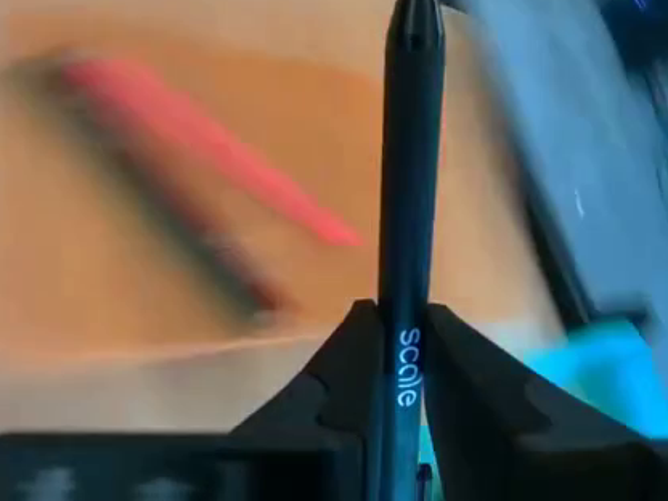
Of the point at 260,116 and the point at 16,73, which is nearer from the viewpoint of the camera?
the point at 16,73

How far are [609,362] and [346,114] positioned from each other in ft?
0.792

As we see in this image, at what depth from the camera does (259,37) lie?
308 millimetres

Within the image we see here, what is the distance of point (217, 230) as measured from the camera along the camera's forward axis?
26.6 centimetres

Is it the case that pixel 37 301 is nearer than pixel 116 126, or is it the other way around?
pixel 37 301

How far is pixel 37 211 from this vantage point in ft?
0.738

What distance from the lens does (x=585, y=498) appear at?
0.043 metres

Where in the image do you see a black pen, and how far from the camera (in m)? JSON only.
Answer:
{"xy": [411, 156], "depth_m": 0.090}

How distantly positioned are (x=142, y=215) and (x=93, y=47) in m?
0.088

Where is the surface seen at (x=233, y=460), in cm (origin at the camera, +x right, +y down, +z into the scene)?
(-0.7, 1.4, 3.4)

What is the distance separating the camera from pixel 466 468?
7.3cm

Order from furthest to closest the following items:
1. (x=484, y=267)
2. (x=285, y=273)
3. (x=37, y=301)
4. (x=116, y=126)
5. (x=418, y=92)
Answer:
(x=484, y=267) > (x=285, y=273) > (x=116, y=126) > (x=37, y=301) > (x=418, y=92)

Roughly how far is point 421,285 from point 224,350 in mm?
177

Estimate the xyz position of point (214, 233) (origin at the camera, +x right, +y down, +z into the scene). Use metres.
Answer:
(-0.061, -0.009, 0.264)

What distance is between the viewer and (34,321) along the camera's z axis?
0.215 meters

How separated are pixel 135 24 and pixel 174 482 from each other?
285mm

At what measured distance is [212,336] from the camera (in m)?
0.252

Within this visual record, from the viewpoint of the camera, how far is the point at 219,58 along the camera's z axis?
0.953ft
